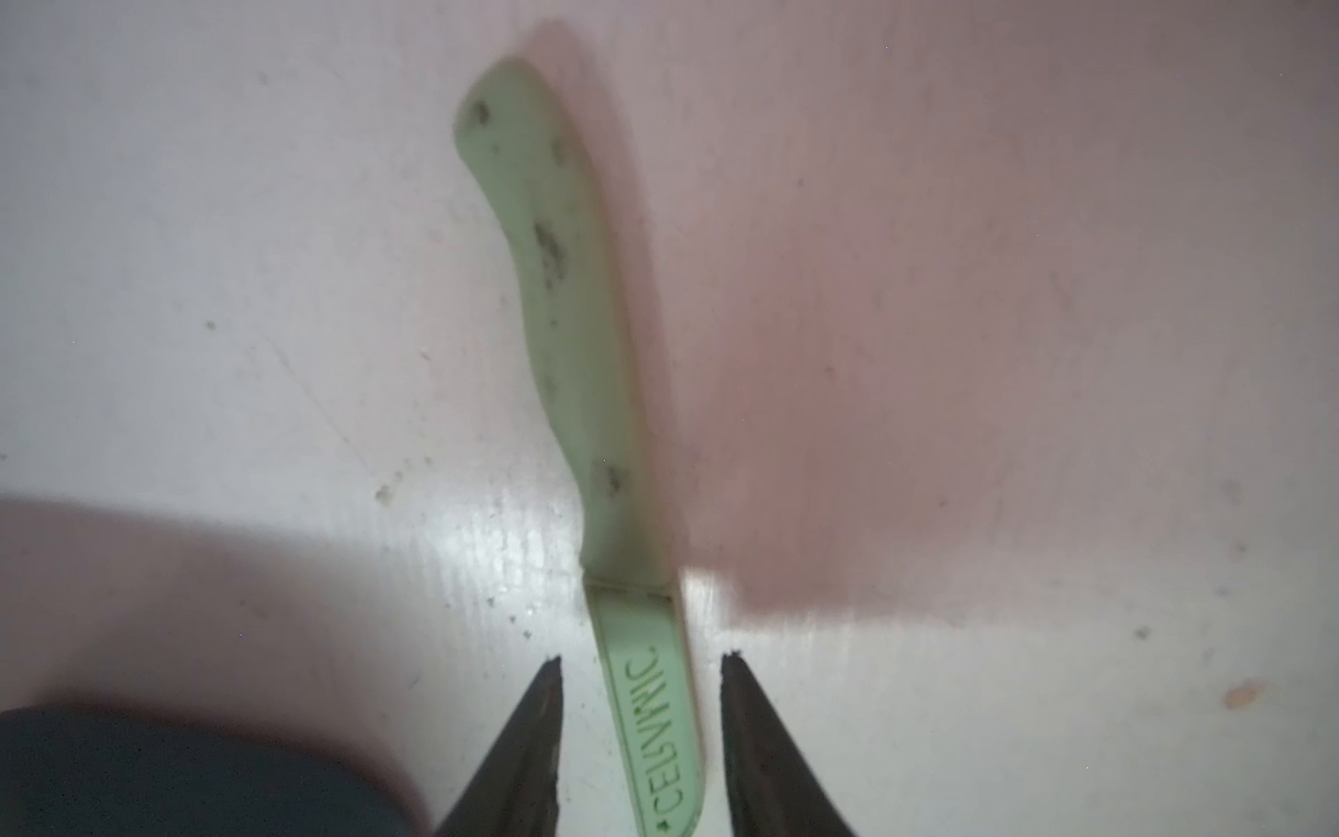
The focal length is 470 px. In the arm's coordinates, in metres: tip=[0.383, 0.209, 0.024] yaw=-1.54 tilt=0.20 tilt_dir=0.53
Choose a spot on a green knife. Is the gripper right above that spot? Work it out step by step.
Green knife: at (523, 152)
Spot straight below the gripper: (657, 657)
Offset right in the image ≈ -0.021 m
Offset up in the image ≈ 0.092 m
Image right, in the arm's axes = (cos(yaw), sin(yaw)) = (cos(-1.54), sin(-1.54)) = (0.031, -1.000)
Image up, in the arm's axes = (-sin(yaw), cos(yaw)) = (1.000, 0.031)
Move = offset right · image right + offset up · image up = -0.021 · (0.031, -1.000) + 0.092 · (1.000, 0.031) = (0.091, 0.024) m
New position = tip + move = (0.383, 0.209) + (0.091, 0.024) = (0.474, 0.233) m
Length of the move = √(0.091² + 0.024²) = 0.094 m
Lined up (within 0.02 m)? 0.094 ≥ 0.02, so no
